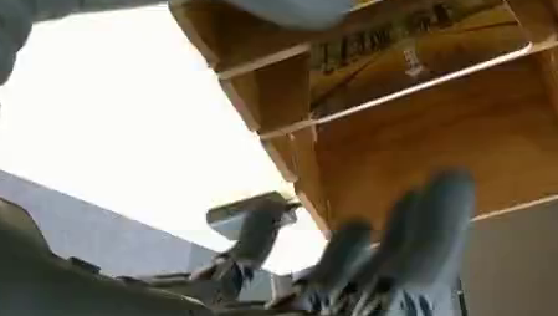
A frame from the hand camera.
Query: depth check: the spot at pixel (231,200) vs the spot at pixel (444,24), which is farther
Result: The spot at pixel (231,200)
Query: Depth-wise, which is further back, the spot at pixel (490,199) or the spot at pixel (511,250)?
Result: The spot at pixel (511,250)
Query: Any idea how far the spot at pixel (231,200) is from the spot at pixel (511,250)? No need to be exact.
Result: Approx. 26 centimetres
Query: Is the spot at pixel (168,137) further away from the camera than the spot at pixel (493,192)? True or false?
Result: True
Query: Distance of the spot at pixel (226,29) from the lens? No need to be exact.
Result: Approx. 18 centimetres
